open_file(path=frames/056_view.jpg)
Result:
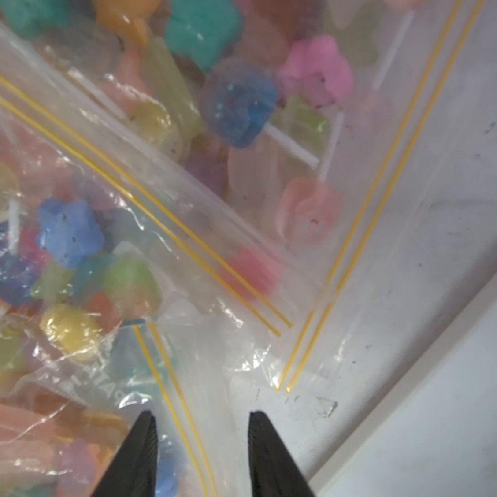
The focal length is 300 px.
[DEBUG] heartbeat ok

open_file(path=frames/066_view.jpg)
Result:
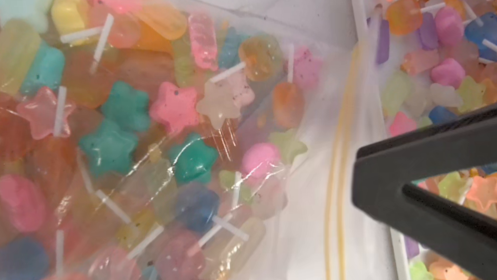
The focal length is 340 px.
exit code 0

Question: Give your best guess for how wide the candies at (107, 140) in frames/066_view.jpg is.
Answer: 2.3 centimetres

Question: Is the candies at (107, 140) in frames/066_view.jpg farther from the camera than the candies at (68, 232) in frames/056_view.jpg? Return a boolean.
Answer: true

